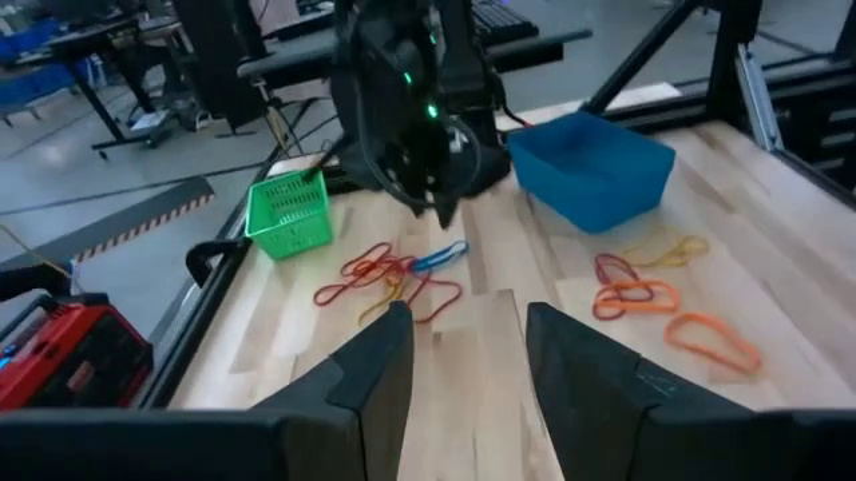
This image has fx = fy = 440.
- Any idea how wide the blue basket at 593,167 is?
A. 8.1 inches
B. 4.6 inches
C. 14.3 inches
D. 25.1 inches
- A
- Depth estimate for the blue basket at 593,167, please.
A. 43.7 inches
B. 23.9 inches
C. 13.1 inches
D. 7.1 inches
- B
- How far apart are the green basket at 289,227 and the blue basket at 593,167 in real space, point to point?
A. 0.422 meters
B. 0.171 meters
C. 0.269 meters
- A
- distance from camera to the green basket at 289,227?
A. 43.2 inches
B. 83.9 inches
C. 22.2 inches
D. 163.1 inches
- C
